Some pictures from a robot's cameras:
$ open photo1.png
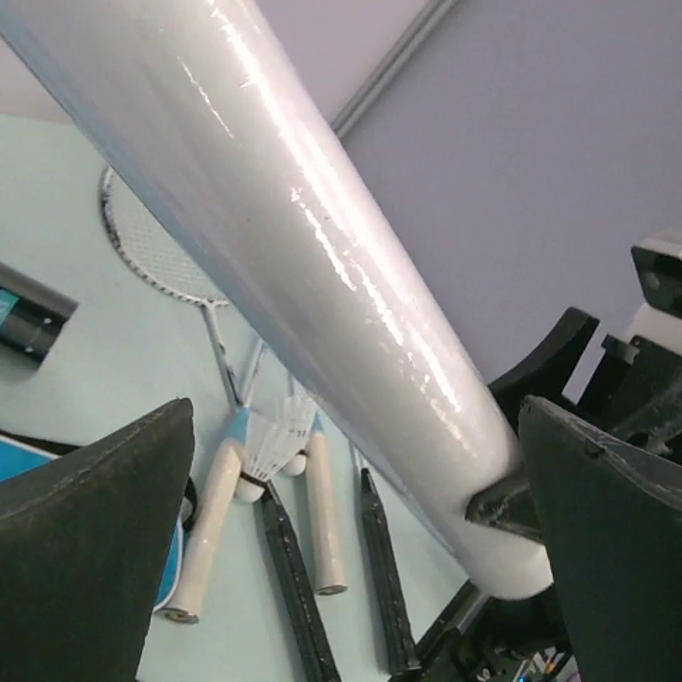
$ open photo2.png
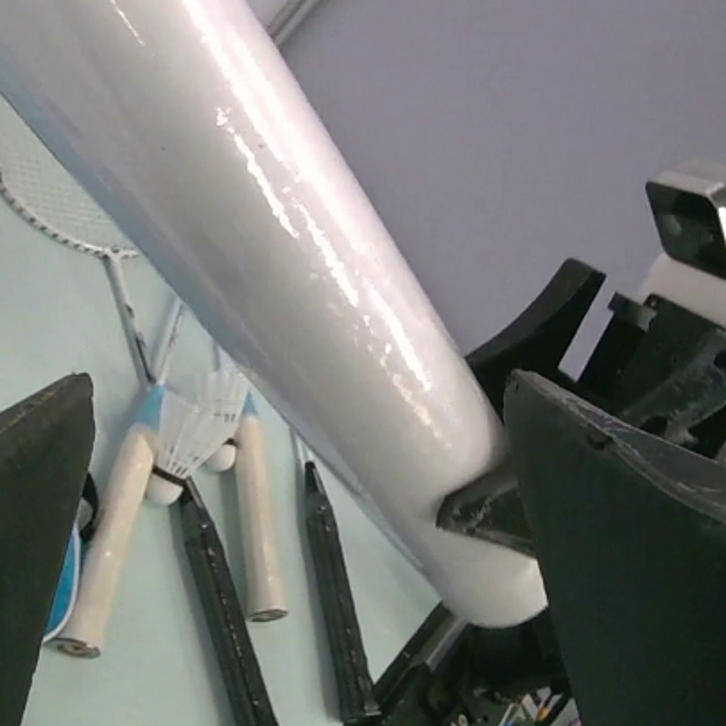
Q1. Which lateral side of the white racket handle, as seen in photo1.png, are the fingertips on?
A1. Right

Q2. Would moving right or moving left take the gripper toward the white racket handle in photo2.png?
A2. Left

